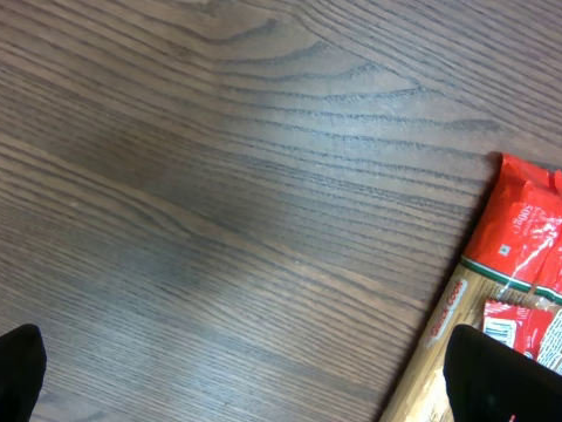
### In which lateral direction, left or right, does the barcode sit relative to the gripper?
right

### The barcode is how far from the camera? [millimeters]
214

